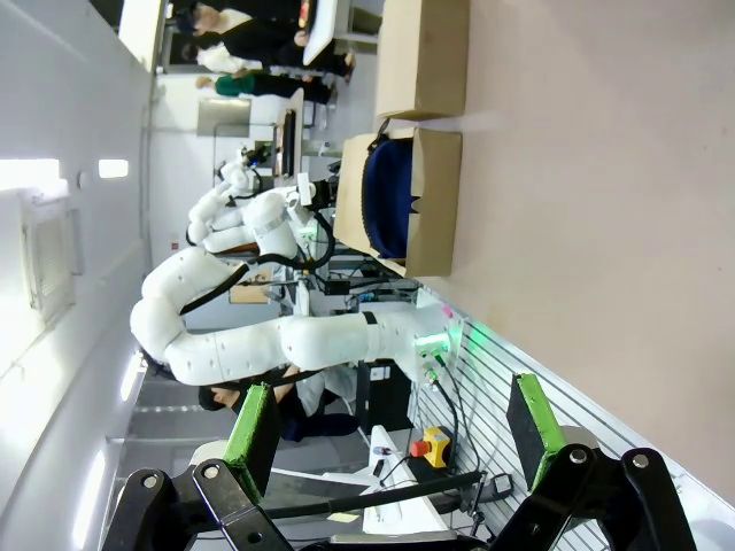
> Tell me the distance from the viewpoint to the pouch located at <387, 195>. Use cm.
around 72.0 cm
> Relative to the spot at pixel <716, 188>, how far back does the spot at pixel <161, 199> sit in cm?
around 479.2 cm
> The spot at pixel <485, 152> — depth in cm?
around 58.7 cm
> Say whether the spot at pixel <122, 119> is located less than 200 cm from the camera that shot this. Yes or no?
no
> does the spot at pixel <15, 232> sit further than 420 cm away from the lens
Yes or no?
no
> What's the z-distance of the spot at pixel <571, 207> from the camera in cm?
around 43.4 cm
